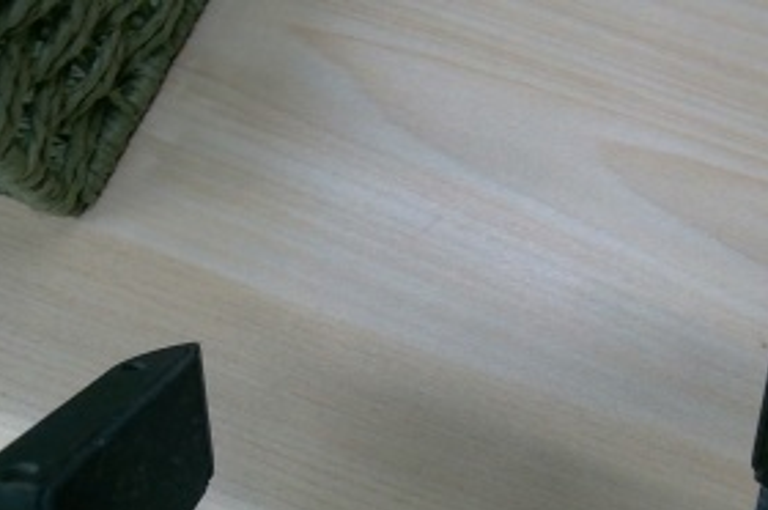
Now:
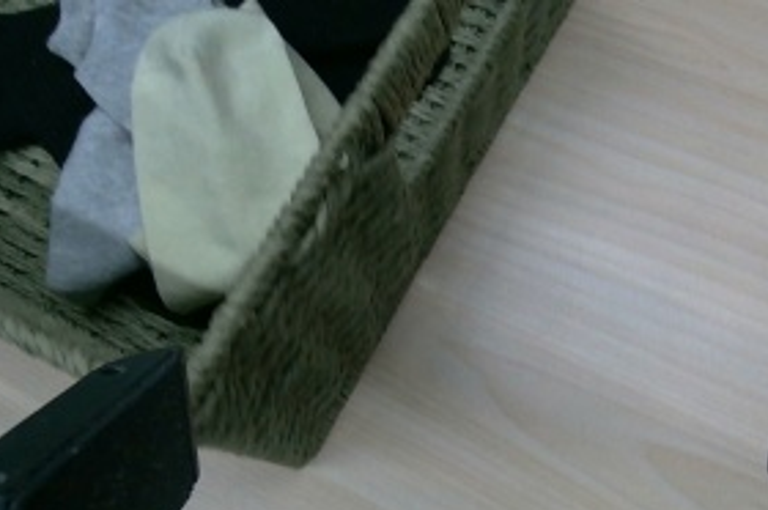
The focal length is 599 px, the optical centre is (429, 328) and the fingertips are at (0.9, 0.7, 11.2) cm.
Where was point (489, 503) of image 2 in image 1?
[376, 247]
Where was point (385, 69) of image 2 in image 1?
out of view
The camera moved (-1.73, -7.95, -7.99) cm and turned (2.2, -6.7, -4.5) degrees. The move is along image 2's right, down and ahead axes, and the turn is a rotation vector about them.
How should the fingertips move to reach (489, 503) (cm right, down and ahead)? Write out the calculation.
In image 1: (376, 247)
Lens distortion: small
With the camera's turn undone = (376, 247) rotated by (-2.2, 6.7, 4.5) degrees = (452, 269)
Shift in y = 269 − 503 = -234 px
Pixels from centre = 269 − 328 = -59 px
Depth = (focal length × move down − pixels from centre × move ahead) ÷ shift = (599 × (-7.95) − (-59) × (-7.99)) ÷ (-234) = (-4762.05 − 471.41) ÷ (-234) = -5233.46 ÷ (-234) = 22.4 cm
Right of the camera = (x − centre x) × depth ÷ focal length = (489 − 429) × 22.4 ÷ 599 = 2.2 cm
Down from the camera = (y − centre y) × depth ÷ focal length = (503 − 328) × 22.4 ÷ 599 = 6.5 cm
From the fingertips = (right, down, depth) − fingertips = (2.2, 6.5, 22.4) − (0.9, 0.7, 11.2) = (1.3, 5.8, 11.2) cm
Would the fingertips close on that exact spot? no
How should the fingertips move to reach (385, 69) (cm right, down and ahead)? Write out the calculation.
In image 1: out of view, so can't triangulate
Depth by eye ≈ 14.0 cm
Right of the camera = (x − centre x) × depth ÷ focal length = (385 − 429) × 14.0 ÷ 599 = -1.0 cm
Down from the camera = (y − centre y) × depth ÷ focal length = (69 − 328) × 14.0 ÷ 599 = -6.1 cm
From the fingertips = (right, down, depth) − fingertips = (-1.0, -6.1, 14.0) − (0.9, 0.7, 11.2) = (-1.9, -6.8, 2.8) cm
Would the fingertips close on that exact spot? no
